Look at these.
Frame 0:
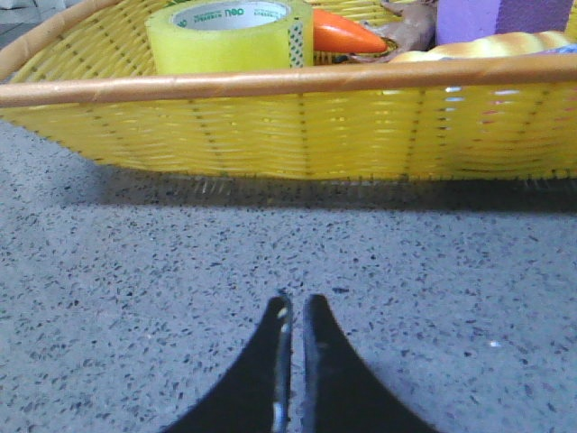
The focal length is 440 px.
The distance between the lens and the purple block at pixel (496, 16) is twenty-seven centimetres.
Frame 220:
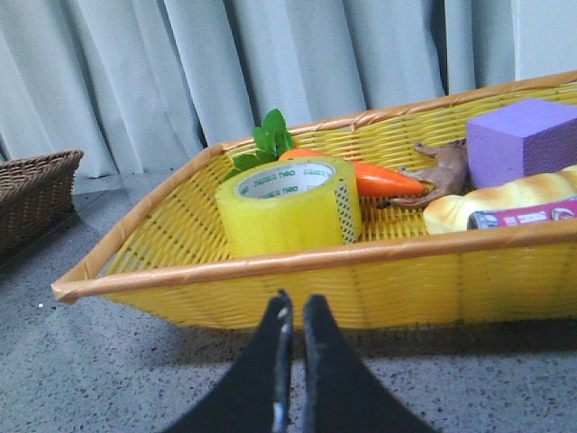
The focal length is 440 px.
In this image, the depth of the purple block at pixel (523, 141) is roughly thirty centimetres.
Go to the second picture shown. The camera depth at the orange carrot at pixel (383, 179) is thirty-seven centimetres.
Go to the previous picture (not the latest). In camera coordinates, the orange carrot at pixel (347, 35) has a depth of thirty-three centimetres.
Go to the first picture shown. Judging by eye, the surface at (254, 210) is twenty-two centimetres from the camera.
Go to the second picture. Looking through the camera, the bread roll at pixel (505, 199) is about twenty-six centimetres away.
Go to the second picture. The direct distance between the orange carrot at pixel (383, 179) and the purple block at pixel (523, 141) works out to eleven centimetres.
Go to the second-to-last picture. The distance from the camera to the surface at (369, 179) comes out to twenty-three centimetres.
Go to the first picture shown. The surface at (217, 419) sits seven centimetres from the camera.
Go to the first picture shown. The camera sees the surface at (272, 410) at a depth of seven centimetres.
